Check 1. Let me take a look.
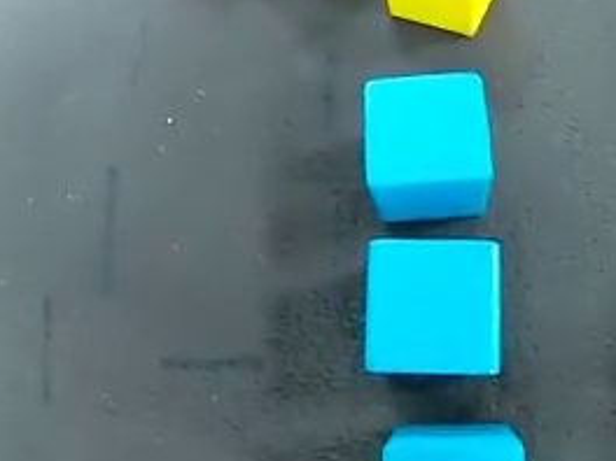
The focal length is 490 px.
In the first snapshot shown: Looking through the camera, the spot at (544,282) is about 0.125 m away.
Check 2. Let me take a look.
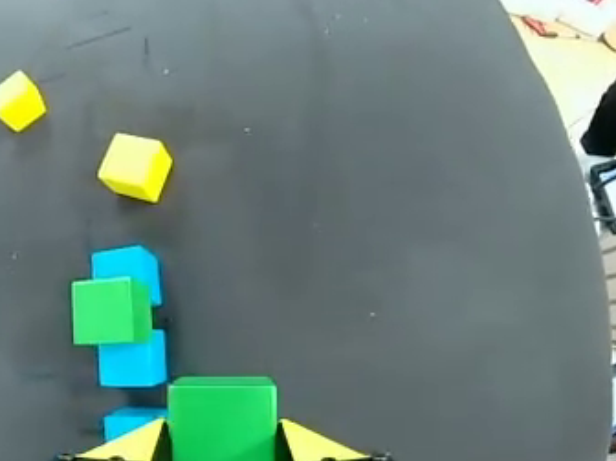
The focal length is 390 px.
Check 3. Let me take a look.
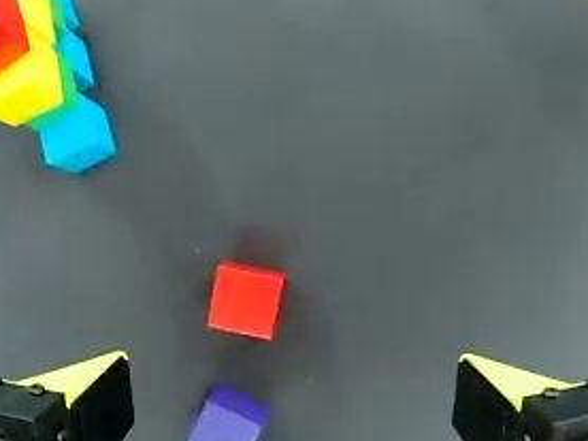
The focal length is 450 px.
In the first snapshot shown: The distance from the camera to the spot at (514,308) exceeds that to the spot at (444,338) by 0.024 m.
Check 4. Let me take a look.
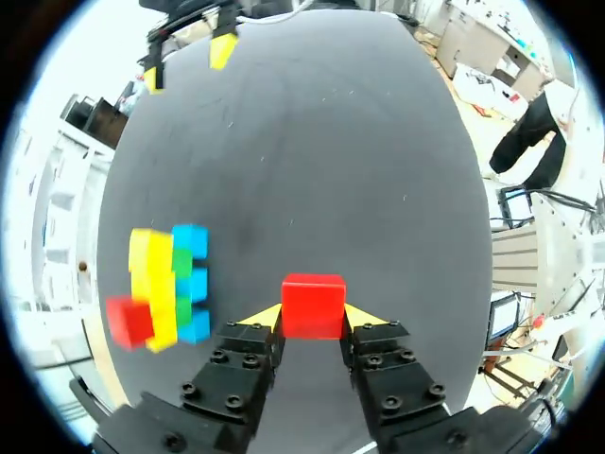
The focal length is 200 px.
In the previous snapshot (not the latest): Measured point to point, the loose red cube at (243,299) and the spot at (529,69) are 0.211 m apart.
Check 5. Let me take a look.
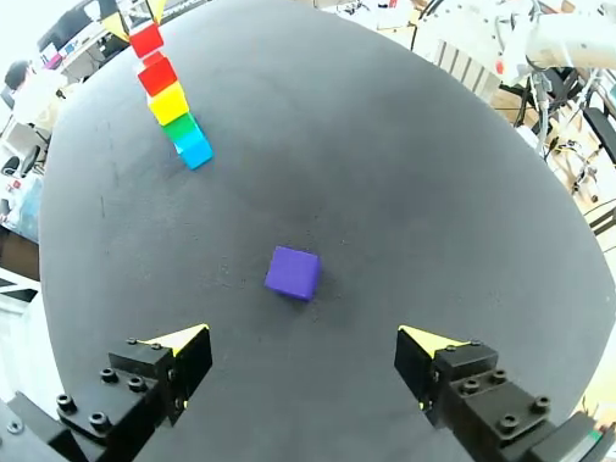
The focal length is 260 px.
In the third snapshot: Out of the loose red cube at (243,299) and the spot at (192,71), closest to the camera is the loose red cube at (243,299).
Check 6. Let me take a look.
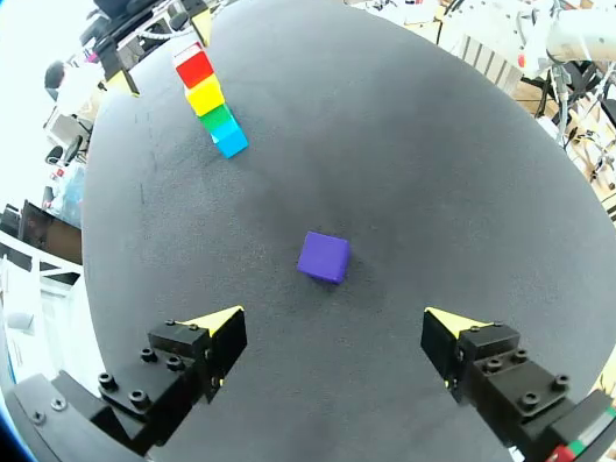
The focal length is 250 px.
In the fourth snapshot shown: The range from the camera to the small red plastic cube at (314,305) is 0.093 m.
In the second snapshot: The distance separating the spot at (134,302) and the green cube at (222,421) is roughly 0.083 m.
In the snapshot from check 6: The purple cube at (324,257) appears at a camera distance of 0.173 m.
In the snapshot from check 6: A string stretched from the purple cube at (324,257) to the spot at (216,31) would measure 0.628 m.
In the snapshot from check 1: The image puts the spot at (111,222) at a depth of 0.173 m.
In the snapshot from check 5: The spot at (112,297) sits 0.207 m from the camera.
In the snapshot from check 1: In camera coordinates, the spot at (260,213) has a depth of 0.156 m.
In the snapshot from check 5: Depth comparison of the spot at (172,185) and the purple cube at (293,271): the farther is the spot at (172,185).
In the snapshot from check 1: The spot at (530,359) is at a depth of 0.121 m.
